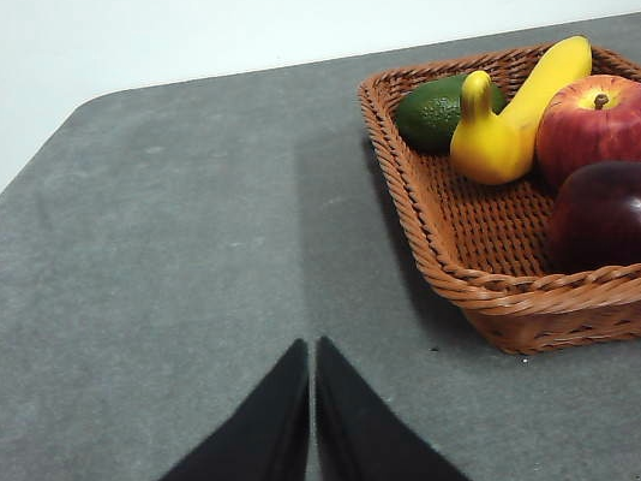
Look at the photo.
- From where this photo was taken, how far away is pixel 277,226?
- About 39.5cm.
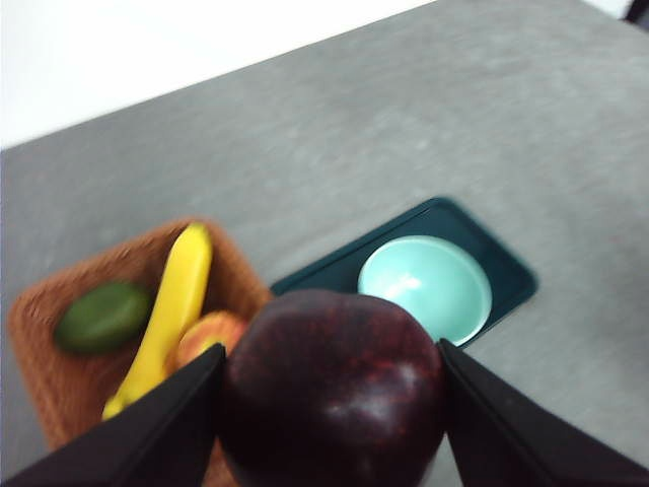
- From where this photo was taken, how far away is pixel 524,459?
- About 7.4cm.
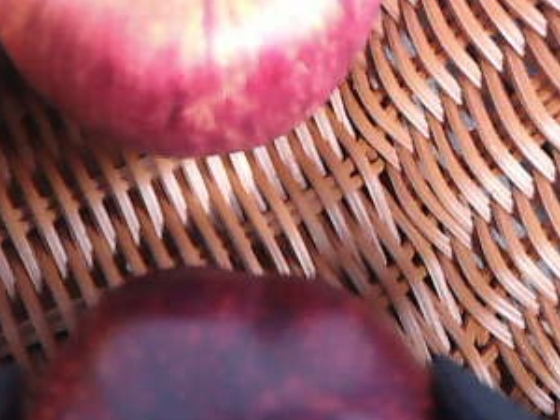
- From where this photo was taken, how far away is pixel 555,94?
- About 14.8cm.
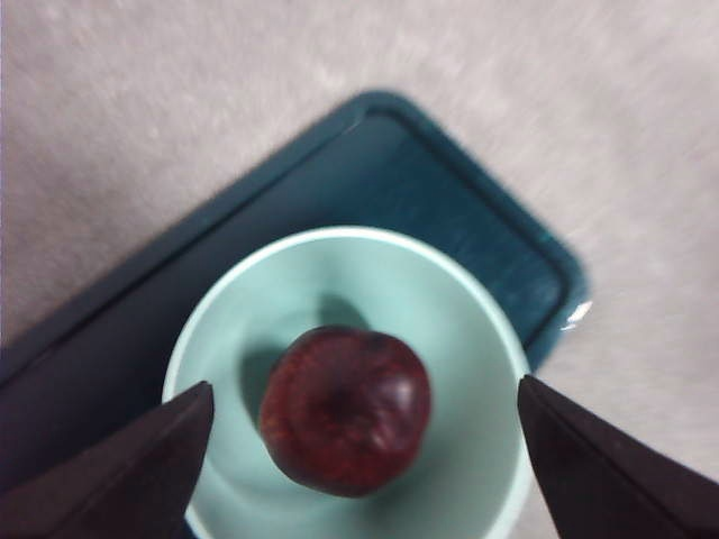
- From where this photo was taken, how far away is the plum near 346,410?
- About 17.5cm.
